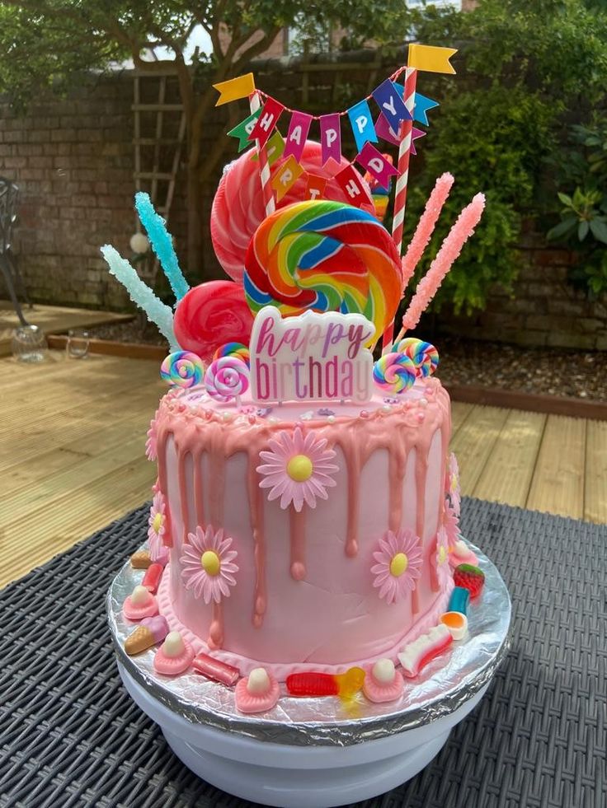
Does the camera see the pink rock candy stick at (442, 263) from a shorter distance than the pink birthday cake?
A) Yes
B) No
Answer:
B
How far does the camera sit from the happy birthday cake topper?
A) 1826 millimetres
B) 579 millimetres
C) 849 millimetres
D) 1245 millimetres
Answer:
B
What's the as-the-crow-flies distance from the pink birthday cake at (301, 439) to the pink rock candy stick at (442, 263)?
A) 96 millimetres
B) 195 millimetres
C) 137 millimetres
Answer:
B
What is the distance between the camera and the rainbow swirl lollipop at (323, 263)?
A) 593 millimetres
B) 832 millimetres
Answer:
A
